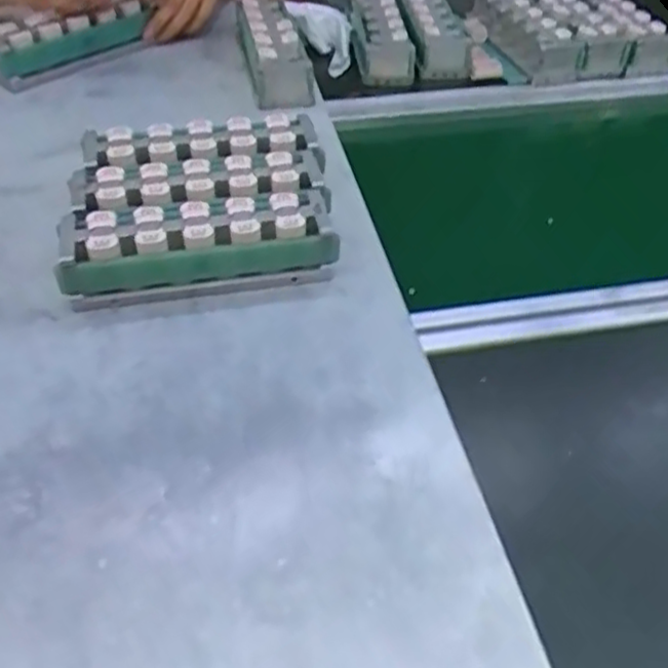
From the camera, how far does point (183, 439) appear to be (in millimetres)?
471

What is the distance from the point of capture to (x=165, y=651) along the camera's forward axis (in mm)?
369

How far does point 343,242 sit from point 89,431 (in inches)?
9.26

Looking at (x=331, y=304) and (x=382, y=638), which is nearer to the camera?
(x=382, y=638)

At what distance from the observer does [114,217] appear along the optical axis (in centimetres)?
56.5

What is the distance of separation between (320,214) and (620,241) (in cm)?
63.2

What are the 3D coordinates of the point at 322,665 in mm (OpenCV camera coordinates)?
(-6, 162, 373)

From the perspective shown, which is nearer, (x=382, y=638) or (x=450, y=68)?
(x=382, y=638)

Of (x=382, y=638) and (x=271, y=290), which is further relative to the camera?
(x=271, y=290)

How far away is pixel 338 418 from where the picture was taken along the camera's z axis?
1.609ft

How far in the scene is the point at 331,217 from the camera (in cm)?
59.7

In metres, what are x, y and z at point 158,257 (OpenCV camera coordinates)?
(-0.126, -0.055, 0.548)

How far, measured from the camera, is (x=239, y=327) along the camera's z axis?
540 millimetres

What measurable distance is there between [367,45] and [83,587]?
2.383ft

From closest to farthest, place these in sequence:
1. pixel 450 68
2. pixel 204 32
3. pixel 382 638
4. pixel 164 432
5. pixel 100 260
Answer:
pixel 382 638 → pixel 164 432 → pixel 100 260 → pixel 450 68 → pixel 204 32

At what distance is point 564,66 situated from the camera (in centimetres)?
90.8

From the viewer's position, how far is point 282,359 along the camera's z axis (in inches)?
20.49

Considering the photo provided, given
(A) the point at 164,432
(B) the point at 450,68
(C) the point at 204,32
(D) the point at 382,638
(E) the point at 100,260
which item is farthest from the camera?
(C) the point at 204,32

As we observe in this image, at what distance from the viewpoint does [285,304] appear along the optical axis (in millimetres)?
565

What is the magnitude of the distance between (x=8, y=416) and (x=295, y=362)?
7.21 inches

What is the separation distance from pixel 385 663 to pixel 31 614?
0.579ft

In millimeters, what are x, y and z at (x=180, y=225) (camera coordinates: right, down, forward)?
(-114, -81, 564)

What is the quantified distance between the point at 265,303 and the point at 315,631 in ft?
0.829
